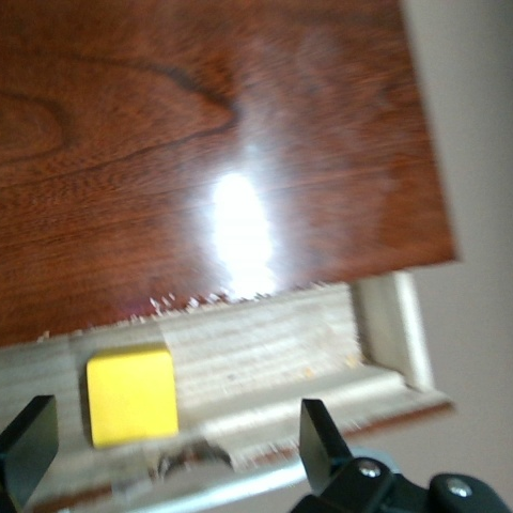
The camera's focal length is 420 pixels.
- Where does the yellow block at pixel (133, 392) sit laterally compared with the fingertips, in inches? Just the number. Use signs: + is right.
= -1.4
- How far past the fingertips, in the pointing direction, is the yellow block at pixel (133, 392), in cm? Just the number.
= 8.1
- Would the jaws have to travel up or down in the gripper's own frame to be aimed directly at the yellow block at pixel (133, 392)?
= down
